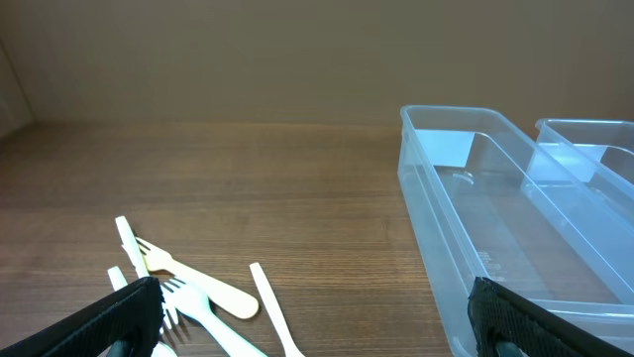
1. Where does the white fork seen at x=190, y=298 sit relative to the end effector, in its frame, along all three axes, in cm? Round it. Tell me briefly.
Should be 11 cm left, 14 cm down and 13 cm forward.
